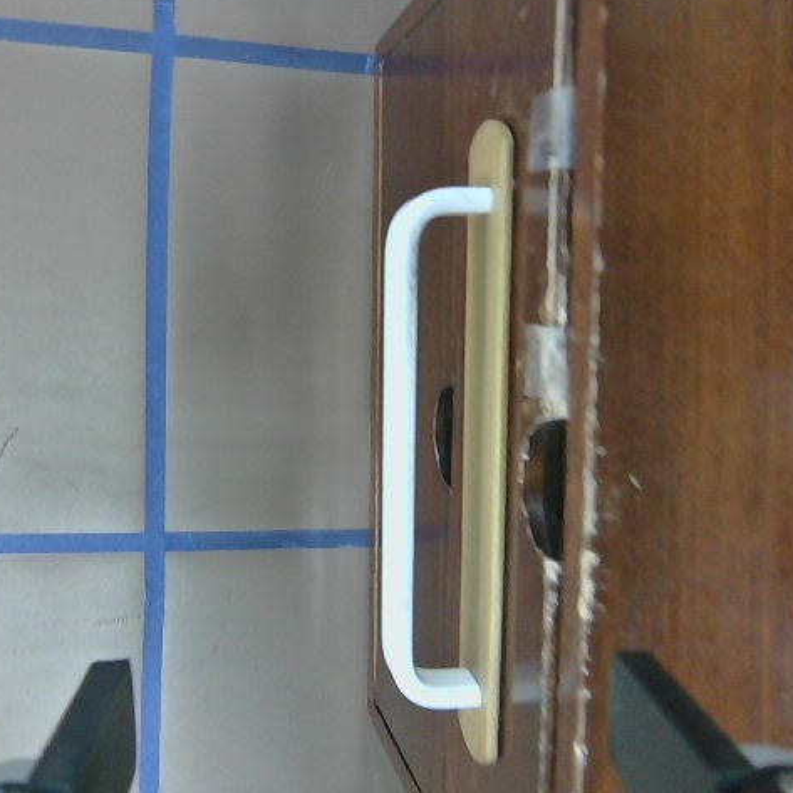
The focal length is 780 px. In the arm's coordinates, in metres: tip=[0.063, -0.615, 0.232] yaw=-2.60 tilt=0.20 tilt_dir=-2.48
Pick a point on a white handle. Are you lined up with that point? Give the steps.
White handle: pixel (431, 688)
Going straight down, the gripper lands at: (239, 467)
Error right in the image ≈ 0.044 m
Error up in the image ≈ -0.045 m
Image right, in the arm's axes = (cos(yaw), sin(yaw)) = (cos(-2.60), sin(-2.60)) = (-0.857, -0.516)
Image up, in the arm's axes = (-sin(yaw), cos(yaw)) = (0.516, -0.857)
Move = error right × image right + error up × image up = 0.044 × (-0.857, -0.516) + (-0.045) × (0.516, -0.857) = (-0.061, 0.016) m
Target = tip + move = (0.063, -0.615) + (-0.061, 0.016) = (0.002, -0.599) m
Length of the move = √((-0.061)² + 0.016²) = 0.063 m
Lined up (within 0.02 m)? 0.063 ≥ 0.02, so no
